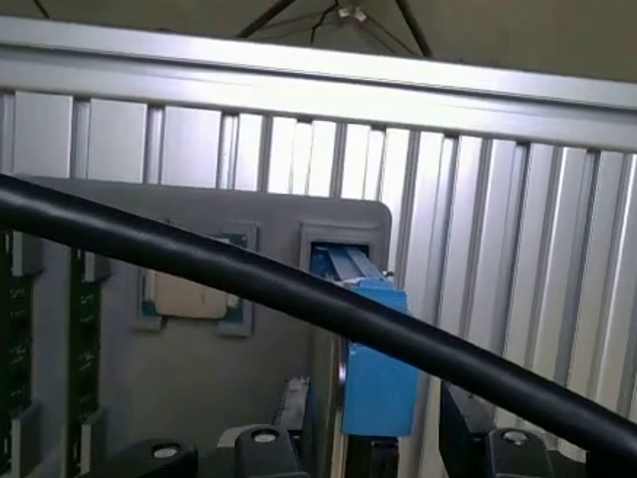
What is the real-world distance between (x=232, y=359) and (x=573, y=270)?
198 millimetres

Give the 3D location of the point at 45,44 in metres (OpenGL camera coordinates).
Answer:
(-0.142, 0.102, -0.303)

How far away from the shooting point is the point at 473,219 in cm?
31.5

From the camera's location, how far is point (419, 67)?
30.8 centimetres

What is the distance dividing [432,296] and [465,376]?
0.771 ft

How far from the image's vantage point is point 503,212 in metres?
0.315

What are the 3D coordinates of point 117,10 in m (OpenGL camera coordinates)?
(-0.394, 0.448, -1.134)

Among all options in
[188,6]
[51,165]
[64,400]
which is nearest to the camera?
[64,400]

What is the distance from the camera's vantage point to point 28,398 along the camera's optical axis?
30.8cm

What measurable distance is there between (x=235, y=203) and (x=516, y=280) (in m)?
0.161

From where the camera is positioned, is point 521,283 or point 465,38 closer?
point 521,283

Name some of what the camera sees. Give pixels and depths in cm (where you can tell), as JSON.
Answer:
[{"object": "black cable", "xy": [161, 248]}, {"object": "square chip", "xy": [191, 292]}, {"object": "disk", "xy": [378, 388], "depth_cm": 15.6}, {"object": "grey holder", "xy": [161, 388], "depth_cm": 31.3}]

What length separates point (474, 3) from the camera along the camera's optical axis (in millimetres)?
1160

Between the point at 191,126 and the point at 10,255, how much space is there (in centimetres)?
11.1

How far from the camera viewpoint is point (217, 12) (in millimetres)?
1141

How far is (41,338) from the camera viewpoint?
0.310m

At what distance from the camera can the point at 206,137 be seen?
0.309m

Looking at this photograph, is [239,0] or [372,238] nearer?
[372,238]
